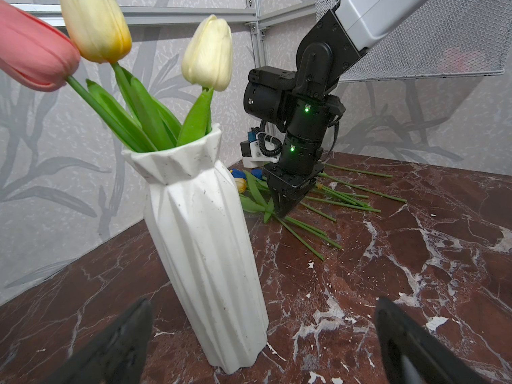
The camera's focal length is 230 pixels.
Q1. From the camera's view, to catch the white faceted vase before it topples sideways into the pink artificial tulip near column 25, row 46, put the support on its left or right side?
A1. left

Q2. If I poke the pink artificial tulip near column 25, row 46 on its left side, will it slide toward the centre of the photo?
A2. yes

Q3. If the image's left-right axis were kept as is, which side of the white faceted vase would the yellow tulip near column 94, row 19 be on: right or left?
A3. left

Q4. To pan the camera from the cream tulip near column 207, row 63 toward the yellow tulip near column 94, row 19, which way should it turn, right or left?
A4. left

